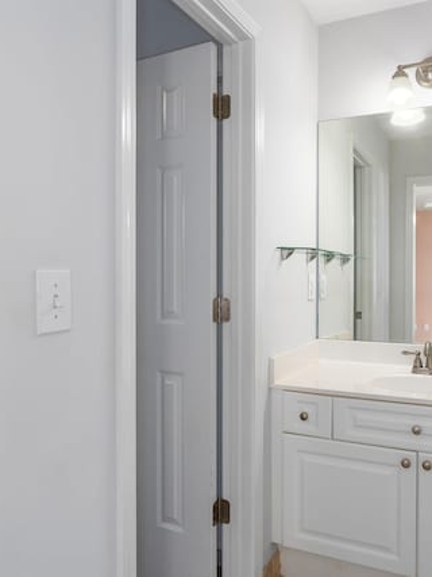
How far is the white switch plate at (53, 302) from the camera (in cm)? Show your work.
Edges: (53, 269), (53, 333)
Actual size: about 12.9 cm
Size in the image = 333 - 269 = 64 px
Focal length: about 450 px
Depth = focal length * actual size / size in the image = 450 * 12.9 / 64 = 90.7 cm
